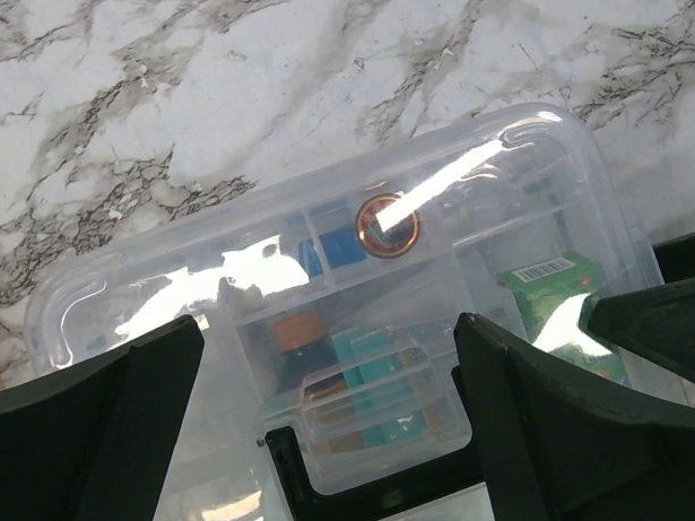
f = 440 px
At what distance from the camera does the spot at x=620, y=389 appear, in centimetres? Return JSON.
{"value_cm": 8.3}
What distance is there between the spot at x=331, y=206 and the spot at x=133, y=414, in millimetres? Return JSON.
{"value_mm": 88}
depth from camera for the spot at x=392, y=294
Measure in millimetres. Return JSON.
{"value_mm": 158}
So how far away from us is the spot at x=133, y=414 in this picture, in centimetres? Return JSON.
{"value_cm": 10.1}
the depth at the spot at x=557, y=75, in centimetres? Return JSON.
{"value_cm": 29.0}
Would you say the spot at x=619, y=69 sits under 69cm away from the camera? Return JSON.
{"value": true}
